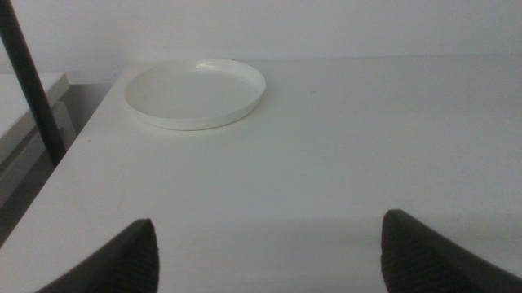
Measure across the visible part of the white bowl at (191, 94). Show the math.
True size ≈ 18.0 cm
Edge pixels: (126, 99), (263, 90)
Apparent size = sqrt((263 - 126)^2 + (99 - 90)^2) = 137 px
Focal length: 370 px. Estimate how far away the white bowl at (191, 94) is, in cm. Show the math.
Depth = focal length * true size / apparent size = 370 * 18.0 / 137 = 48.6 cm
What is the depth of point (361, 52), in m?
0.615
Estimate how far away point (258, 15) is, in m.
0.580
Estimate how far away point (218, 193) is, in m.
0.345
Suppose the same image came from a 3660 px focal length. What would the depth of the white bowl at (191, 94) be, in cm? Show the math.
Depth = focal length * true size / apparent size = 3660 * 18.0 / 137 = 480.9 cm
